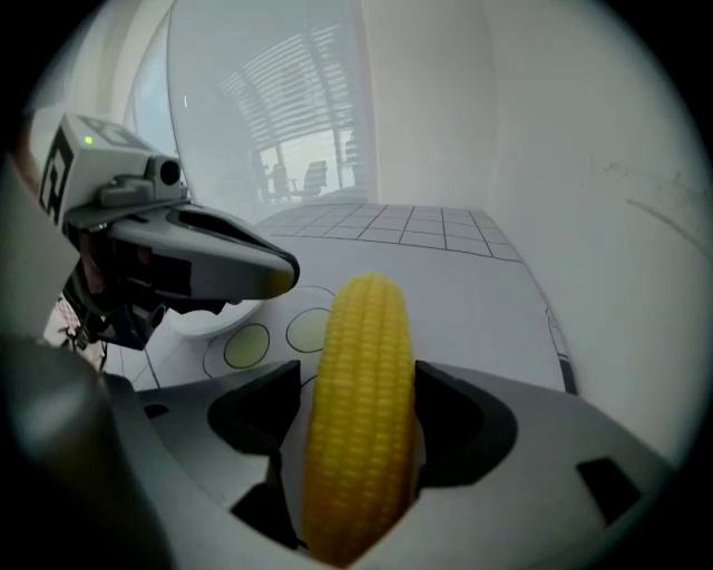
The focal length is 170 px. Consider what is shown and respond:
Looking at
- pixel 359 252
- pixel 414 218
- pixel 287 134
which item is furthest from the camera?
pixel 287 134

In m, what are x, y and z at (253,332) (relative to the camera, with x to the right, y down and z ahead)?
(-0.095, 0.047, 0.138)

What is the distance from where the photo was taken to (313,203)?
0.514m

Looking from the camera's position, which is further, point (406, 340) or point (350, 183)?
point (350, 183)

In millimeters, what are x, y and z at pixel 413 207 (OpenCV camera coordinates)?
(140, -180, 374)

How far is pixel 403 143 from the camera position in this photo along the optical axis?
30.9 cm

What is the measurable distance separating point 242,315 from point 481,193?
0.497 m

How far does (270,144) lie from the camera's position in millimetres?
419

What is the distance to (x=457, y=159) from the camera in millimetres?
290

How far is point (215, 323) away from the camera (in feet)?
0.474

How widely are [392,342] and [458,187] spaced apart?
416 mm

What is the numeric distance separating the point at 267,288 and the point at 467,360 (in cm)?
13.7

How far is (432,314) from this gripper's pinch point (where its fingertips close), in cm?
8.3

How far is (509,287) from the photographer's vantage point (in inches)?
5.70

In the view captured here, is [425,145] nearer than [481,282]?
No

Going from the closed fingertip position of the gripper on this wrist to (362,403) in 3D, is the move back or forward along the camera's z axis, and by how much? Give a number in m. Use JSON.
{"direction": "back", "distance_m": 0.051}

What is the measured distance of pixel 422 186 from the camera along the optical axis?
0.356m

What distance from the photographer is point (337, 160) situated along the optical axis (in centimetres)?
40.3

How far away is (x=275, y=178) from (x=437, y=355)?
65.9 cm

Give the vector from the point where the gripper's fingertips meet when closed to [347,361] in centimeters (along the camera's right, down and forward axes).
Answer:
(0.3, -2.0, -4.0)

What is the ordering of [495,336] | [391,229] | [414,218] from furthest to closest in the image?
1. [414,218]
2. [391,229]
3. [495,336]

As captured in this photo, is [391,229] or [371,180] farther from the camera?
[371,180]

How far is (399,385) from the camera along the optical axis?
6.5cm

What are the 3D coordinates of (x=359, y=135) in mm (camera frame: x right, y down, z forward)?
(9, -371, 343)

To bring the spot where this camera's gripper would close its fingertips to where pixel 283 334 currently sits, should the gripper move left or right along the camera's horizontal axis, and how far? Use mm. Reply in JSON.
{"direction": "left", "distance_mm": 55}

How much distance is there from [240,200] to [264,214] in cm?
15.9

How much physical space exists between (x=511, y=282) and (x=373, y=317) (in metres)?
0.184
